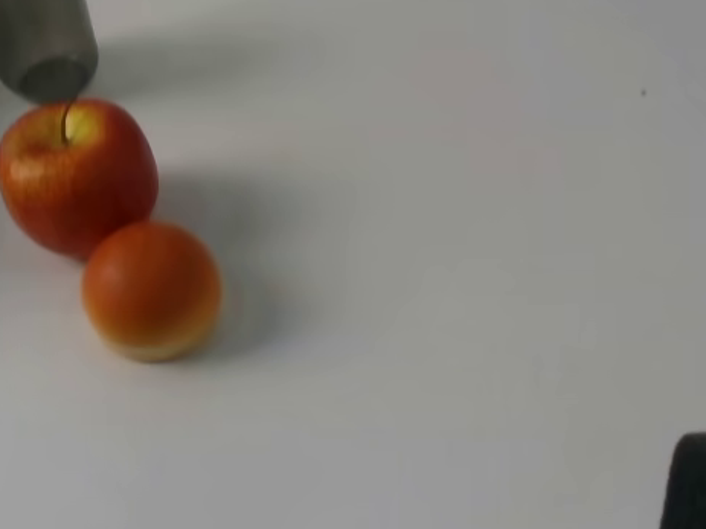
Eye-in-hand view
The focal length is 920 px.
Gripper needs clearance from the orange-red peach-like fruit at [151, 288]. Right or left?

Right

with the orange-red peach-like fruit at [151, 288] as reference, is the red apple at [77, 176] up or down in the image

Up

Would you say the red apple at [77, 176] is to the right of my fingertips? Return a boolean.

False

